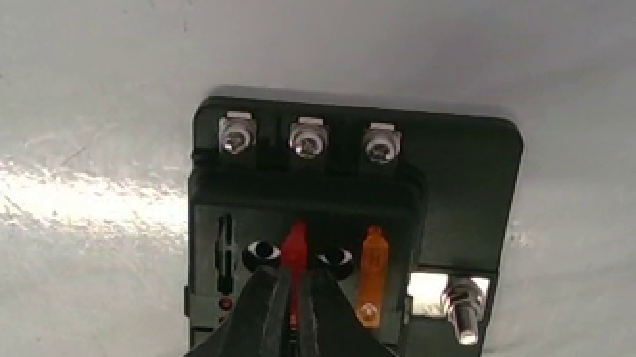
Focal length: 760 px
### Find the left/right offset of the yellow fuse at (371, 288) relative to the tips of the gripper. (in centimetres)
About 1.9 centimetres right, I think.

